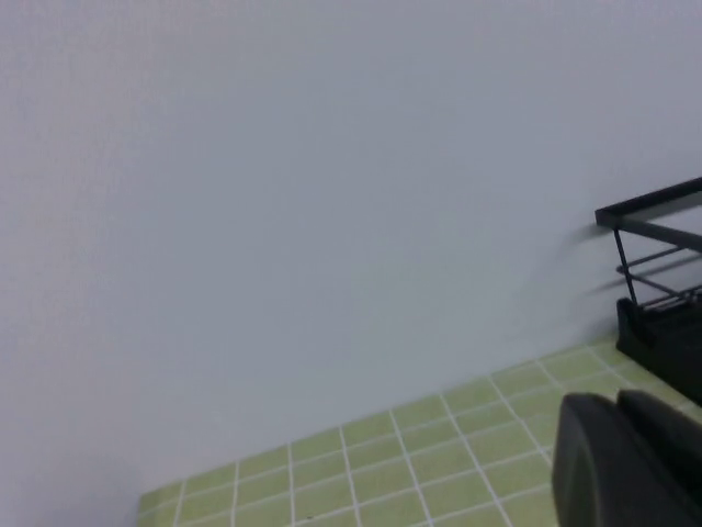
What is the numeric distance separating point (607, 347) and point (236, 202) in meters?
0.371

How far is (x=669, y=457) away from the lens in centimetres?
9.0

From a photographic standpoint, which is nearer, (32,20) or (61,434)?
(32,20)

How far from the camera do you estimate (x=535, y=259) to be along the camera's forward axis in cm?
61.4

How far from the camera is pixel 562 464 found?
0.109 meters

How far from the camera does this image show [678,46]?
577 millimetres

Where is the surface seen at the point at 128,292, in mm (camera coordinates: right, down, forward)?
(-177, 17, 541)

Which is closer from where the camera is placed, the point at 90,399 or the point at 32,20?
the point at 32,20

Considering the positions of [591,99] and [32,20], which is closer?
[32,20]

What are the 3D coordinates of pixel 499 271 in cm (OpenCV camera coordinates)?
(14.0, -0.1, 61.0)

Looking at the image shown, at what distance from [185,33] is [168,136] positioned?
0.077 m

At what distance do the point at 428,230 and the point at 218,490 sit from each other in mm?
290

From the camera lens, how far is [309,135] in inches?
20.94

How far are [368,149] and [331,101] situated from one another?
4.9cm

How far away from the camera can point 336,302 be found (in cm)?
58.4

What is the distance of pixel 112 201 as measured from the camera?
517mm

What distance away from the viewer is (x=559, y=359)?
63.1 cm

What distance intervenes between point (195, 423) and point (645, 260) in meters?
0.445

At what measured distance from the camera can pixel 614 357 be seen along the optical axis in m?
0.610

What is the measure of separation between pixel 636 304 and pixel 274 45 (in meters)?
0.410

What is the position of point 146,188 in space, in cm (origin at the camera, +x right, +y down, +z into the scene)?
(-15.6, -6.6, 51.9)
